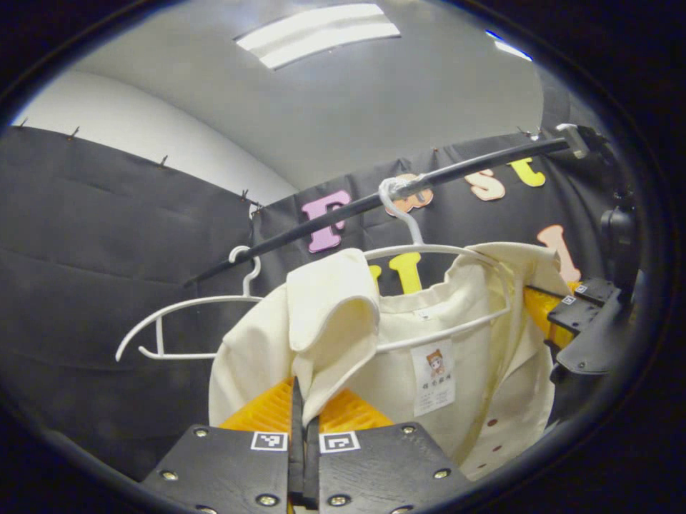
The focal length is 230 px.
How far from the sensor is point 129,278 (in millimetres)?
554

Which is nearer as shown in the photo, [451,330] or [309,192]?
[451,330]

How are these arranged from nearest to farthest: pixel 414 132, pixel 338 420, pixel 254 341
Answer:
pixel 338 420 < pixel 254 341 < pixel 414 132

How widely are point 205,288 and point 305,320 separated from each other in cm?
93.4

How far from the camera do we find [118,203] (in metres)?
0.576

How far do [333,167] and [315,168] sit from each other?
0.218 meters

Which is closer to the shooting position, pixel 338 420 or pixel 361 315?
pixel 338 420

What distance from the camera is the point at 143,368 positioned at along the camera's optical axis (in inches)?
18.23

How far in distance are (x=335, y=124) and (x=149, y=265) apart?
219.8 cm

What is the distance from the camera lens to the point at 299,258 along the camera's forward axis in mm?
1126

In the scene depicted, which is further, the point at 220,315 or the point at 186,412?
the point at 220,315

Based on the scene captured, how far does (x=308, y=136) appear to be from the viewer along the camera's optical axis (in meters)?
2.119

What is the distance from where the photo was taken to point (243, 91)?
1.411 m

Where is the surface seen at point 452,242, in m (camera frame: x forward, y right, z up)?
(0.911, 0.478, 0.071)

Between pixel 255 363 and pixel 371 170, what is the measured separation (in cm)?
129.8

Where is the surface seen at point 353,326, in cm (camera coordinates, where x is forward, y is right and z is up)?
(14.3, 0.8, -5.1)

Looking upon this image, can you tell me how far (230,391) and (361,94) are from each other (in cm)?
241.0

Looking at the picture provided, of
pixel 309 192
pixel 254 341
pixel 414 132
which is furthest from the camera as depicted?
pixel 414 132

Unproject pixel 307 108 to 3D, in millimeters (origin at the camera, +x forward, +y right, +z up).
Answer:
(1766, -266, 1634)

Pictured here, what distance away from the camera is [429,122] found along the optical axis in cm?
190.4

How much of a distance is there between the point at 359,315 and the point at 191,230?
1093mm

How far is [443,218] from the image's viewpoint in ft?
3.158

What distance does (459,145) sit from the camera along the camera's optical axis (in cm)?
90.6
